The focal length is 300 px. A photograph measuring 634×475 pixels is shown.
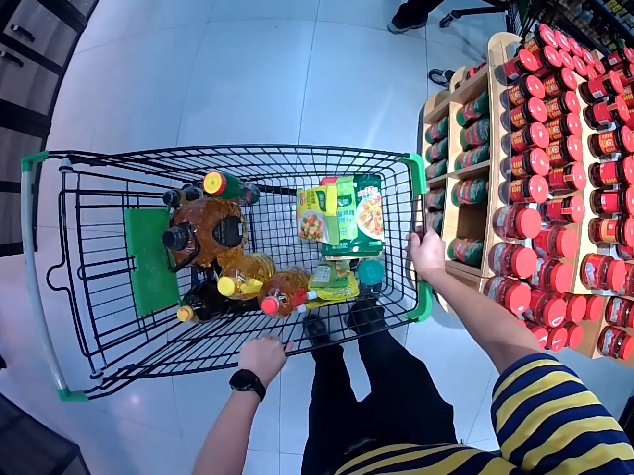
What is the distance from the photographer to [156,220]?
2.209 feet

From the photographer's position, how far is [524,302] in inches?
22.04

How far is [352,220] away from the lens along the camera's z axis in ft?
2.463

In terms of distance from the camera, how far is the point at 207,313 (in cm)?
70.0

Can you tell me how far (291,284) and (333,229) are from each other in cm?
17.0

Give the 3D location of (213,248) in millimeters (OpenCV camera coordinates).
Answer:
(-246, 24, 675)

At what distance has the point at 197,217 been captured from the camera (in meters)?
0.636

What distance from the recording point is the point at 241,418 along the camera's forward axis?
1.299 ft

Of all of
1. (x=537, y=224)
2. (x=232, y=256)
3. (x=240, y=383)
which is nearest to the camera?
(x=240, y=383)

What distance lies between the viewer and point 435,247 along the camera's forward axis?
55.5 cm

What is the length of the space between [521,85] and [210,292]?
963mm

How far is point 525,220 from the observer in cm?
55.3

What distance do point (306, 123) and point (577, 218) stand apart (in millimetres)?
1108

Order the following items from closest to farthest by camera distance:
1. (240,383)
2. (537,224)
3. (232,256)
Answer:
(240,383)
(537,224)
(232,256)

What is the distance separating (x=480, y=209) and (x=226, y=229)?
30.40 inches

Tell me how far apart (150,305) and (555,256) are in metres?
1.007

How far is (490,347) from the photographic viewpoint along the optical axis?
0.341 m

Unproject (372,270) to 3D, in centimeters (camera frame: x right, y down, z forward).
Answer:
(14.7, 8.7, 78.1)

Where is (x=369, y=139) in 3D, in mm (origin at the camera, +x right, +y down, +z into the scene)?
(231, -439, 1254)

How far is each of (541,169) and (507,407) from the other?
1.863 feet

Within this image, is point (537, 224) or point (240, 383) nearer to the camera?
point (240, 383)

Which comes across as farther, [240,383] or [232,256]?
[232,256]
